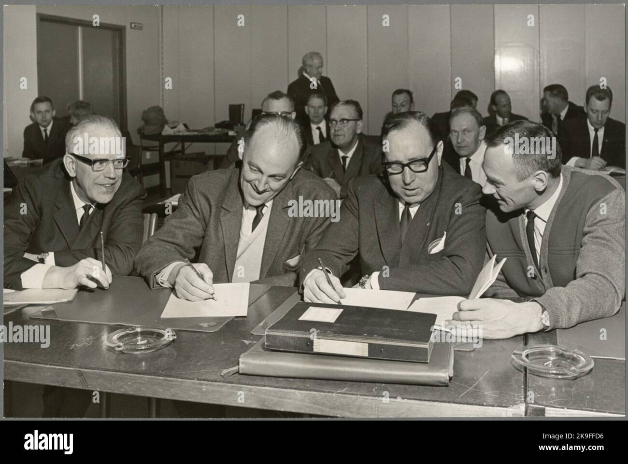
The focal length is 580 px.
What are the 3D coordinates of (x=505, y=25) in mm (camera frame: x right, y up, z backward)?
(2415, 2614, -7340)

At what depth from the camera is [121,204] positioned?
2721mm

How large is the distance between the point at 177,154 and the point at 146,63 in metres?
1.67

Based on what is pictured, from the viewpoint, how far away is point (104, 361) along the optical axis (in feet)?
4.72

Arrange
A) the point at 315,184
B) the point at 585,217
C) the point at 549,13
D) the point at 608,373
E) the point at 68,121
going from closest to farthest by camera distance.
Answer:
1. the point at 608,373
2. the point at 585,217
3. the point at 315,184
4. the point at 68,121
5. the point at 549,13

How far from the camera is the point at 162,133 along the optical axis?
8.23 m

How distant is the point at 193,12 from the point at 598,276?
26.8 ft

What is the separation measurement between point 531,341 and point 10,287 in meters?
1.72

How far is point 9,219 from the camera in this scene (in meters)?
2.75

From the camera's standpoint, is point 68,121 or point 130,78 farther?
point 130,78

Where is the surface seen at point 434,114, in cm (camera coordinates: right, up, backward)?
(158, 154, -763)

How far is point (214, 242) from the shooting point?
262 centimetres

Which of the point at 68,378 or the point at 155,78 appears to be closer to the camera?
the point at 68,378

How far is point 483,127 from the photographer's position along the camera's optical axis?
16.5 feet

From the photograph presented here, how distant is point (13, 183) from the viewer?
3.29m

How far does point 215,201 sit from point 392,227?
2.63 feet

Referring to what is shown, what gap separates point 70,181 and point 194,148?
20.0 feet

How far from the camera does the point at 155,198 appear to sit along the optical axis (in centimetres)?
703

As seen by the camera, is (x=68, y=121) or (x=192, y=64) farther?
(x=192, y=64)

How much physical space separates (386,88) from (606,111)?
11.7 ft

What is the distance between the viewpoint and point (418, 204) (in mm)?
2510

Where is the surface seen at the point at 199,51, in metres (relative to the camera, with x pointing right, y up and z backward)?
(-1.66, 2.63, -8.46)

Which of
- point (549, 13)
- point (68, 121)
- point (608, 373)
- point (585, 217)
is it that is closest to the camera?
point (608, 373)
